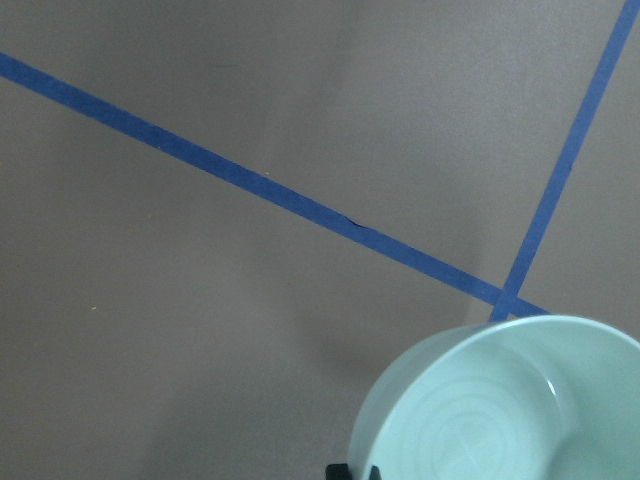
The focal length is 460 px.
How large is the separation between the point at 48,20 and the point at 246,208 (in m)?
0.124

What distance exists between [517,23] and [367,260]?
0.482 feet

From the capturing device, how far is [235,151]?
0.747 feet

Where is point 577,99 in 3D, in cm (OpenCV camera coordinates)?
(13.9, -7.7, 25.0)

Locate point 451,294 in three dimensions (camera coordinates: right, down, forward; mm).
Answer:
(70, 28, 248)

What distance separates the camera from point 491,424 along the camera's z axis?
0.205 metres

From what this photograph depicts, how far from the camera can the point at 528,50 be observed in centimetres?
24.4

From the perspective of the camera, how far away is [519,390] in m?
0.203

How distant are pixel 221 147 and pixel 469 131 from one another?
12.8cm

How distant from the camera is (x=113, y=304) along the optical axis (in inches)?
8.87

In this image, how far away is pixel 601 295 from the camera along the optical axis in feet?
0.853

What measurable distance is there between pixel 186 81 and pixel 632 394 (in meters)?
0.234

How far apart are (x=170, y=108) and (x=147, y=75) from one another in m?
0.018

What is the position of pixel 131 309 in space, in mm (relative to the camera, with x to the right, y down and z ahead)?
(-92, 33, 227)

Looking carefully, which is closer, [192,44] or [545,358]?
[545,358]

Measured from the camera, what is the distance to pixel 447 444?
0.671 feet

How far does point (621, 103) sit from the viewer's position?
0.253 m

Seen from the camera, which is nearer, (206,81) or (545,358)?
(545,358)

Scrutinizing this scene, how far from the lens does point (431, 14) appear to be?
236mm

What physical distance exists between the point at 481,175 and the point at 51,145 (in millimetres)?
213
